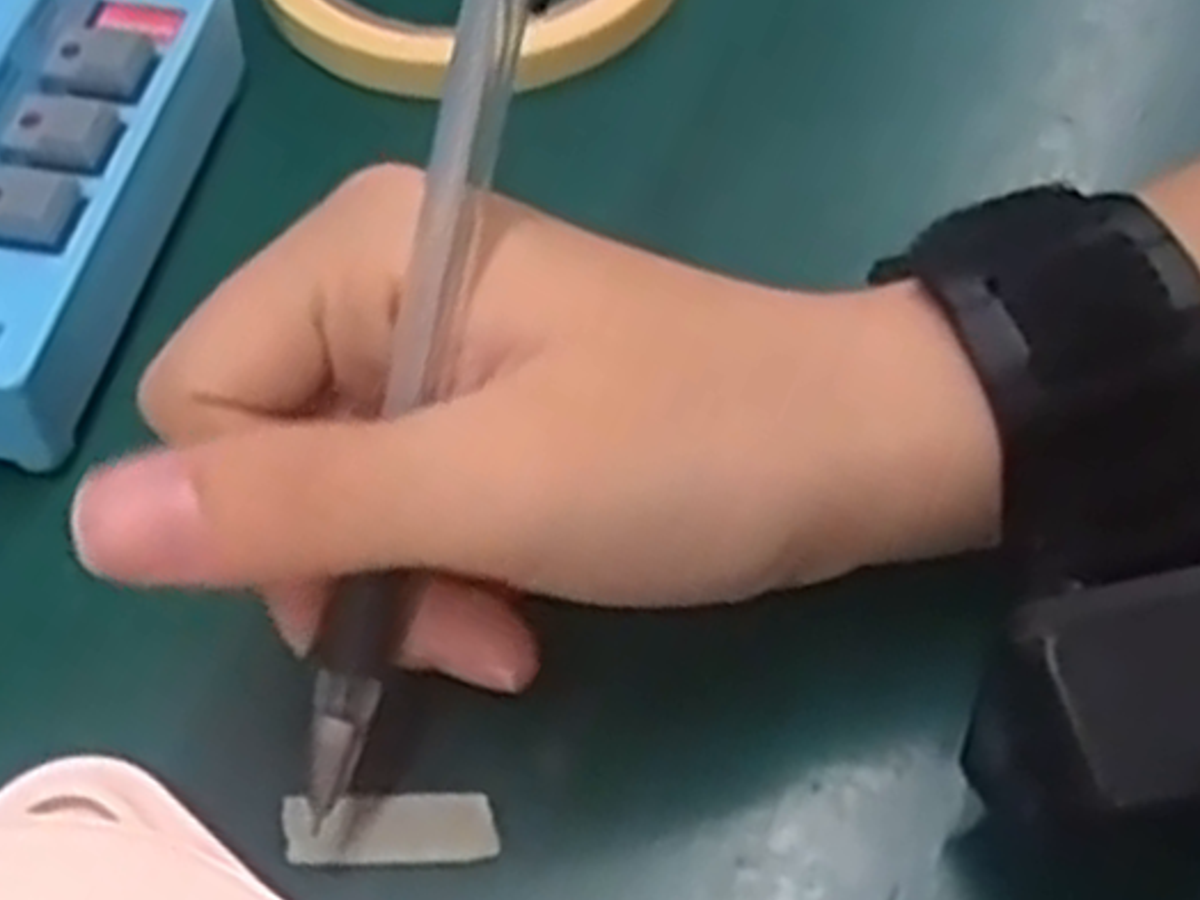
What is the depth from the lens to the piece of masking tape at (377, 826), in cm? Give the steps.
Opposite edges: (283, 831), (497, 829)
Actual size parallel to the image plane ≈ 3.2 cm
Size in the image = sqrt((497 - 283)^2 + (831 - 829)^2) = 214 px
Focal length ≈ 1700 px
Distance from the camera = focal length * actual size / size in the image = 1700 * 3.2 / 214 = 25.4 cm
